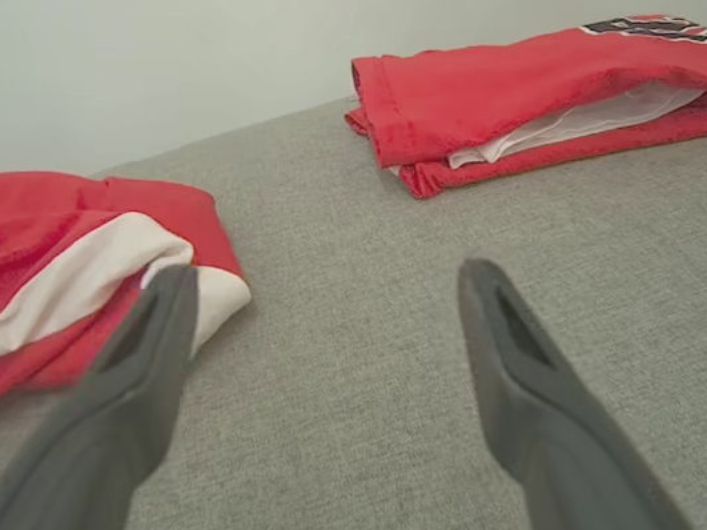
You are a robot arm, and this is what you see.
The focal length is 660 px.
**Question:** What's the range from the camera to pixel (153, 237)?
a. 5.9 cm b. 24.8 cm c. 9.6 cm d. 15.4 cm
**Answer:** b. 24.8 cm

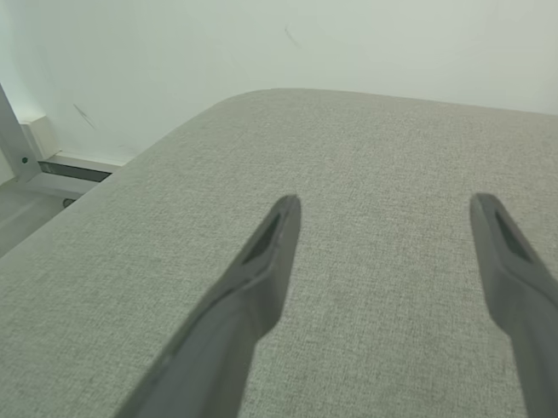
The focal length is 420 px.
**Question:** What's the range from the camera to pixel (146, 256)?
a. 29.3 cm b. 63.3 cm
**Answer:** a. 29.3 cm

